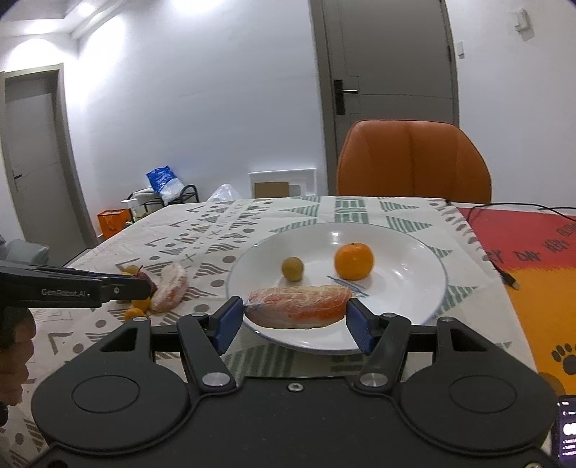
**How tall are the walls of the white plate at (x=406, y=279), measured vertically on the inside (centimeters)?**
3.4

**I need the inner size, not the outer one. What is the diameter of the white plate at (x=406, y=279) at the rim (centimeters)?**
19.3

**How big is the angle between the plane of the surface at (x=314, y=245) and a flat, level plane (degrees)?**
41

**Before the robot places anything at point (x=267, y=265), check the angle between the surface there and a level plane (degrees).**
43

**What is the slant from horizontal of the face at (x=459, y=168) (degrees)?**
71

